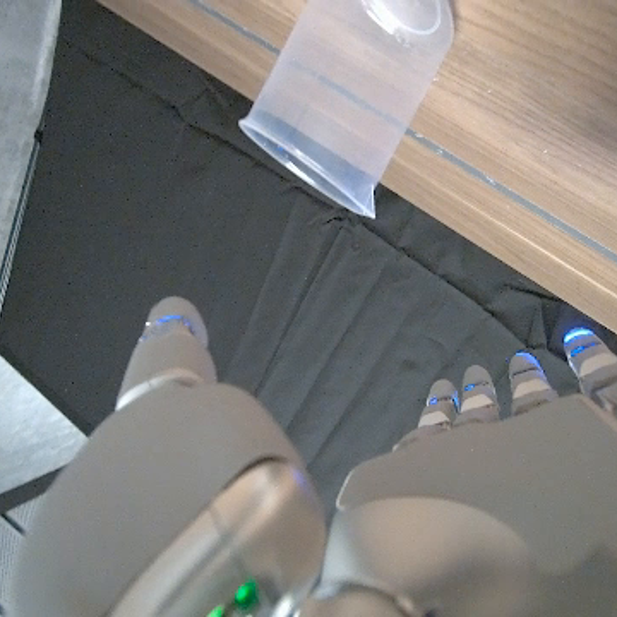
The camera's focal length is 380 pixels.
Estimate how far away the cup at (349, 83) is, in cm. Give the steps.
Actual span ≈ 6.4 cm
Edge pixels: (280, 52), (415, 113)
Span in pixels = √((415 - 280)² + (113 - 52)²) = 148 px
Distance = focal length · actual span / span in pixels = 380 · 6.4 / 148 = 16.4 cm
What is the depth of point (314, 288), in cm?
66.8
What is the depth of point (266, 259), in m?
0.672
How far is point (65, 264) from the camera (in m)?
0.755
